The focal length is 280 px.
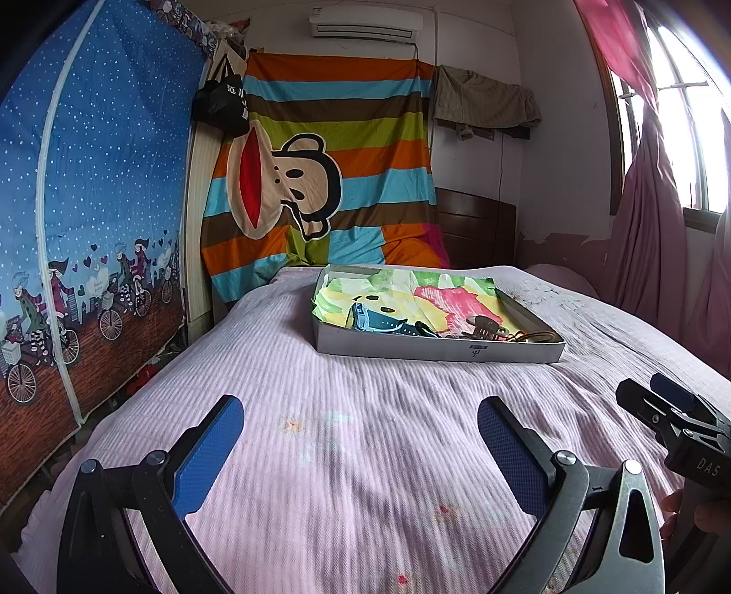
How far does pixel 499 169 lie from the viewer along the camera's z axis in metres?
1.576

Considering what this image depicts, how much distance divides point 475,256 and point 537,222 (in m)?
0.499

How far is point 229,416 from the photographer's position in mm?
97

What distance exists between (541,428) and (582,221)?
4.745ft

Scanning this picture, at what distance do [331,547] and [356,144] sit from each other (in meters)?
1.763

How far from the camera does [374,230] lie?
1419 millimetres

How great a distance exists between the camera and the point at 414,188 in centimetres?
148.7

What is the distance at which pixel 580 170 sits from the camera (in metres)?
1.014

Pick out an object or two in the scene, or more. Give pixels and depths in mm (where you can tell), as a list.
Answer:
- striped monkey-print sheet [319, 183]: 1432 mm
- shallow grey box [438, 352]: 300 mm
- bright patterned cloth [425, 296]: 488 mm
- blue fabric wardrobe [91, 205]
- pink bedspread [365, 457]: 169 mm
- blue watch [379, 321]

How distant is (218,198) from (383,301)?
1210 mm

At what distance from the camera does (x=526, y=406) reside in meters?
0.237

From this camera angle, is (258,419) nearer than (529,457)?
No

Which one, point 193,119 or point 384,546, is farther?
point 193,119

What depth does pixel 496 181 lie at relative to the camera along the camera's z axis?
5.247ft

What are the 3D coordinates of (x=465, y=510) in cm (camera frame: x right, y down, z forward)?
(6.1, 11.2, 12.9)

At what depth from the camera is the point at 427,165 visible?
1504 mm

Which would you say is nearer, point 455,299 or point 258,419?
point 258,419

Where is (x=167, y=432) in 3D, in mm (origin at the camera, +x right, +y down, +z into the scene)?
(-117, 69, 131)
